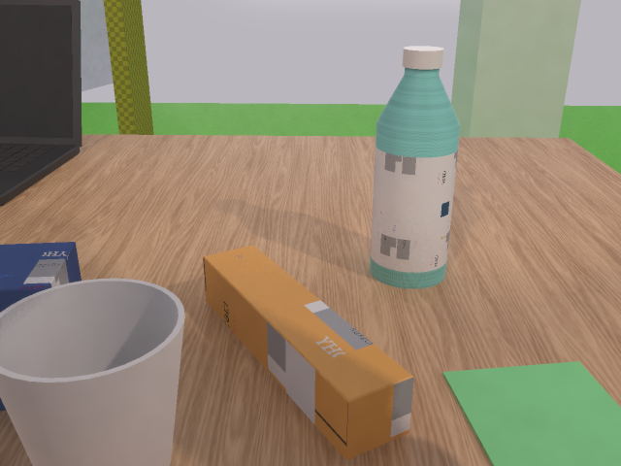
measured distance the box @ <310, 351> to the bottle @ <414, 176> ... 7.0 inches.
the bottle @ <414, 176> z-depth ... 18.6 inches.
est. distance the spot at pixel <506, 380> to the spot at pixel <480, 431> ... 2.2 inches.
